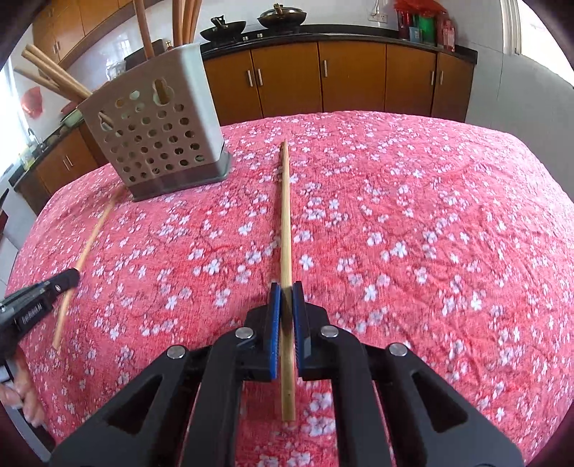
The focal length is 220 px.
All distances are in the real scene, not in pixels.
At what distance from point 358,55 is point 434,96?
1.963ft

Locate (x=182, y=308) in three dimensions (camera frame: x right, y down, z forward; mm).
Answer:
(-68, 49, 128)

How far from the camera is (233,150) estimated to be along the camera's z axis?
25.1 centimetres

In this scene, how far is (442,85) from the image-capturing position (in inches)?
36.92

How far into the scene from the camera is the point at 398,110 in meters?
1.15

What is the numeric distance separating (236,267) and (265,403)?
0.09m

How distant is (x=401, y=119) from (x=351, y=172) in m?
0.19

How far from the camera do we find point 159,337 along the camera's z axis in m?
0.12

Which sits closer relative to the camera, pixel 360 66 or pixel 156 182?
pixel 156 182

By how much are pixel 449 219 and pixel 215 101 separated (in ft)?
4.49

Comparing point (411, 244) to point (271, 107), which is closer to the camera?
point (411, 244)

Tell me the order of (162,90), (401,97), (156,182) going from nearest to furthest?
(162,90)
(156,182)
(401,97)

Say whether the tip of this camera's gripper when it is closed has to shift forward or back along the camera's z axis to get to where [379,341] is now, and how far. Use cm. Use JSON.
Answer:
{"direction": "back", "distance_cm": 2.7}

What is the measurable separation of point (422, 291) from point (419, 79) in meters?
1.51

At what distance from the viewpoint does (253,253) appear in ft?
0.49

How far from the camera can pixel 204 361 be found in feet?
0.21

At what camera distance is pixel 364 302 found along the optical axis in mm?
118

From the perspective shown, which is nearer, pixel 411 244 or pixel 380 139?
pixel 411 244

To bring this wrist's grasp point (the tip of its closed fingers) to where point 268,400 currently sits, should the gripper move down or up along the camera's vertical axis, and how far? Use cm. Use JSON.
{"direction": "down", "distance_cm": 4.9}

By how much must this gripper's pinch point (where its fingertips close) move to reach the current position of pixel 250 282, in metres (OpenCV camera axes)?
(-0.024, -0.006, 0.007)

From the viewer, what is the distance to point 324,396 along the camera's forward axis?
89 millimetres

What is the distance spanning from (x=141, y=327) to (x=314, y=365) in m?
0.13

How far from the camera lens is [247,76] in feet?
3.33

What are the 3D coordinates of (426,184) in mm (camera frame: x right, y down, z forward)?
(133, -47, 177)

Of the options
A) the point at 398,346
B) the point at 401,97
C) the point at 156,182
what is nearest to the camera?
the point at 398,346

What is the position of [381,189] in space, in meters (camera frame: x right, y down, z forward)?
(0.083, -0.038, 0.178)

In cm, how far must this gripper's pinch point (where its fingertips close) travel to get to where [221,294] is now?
4.2
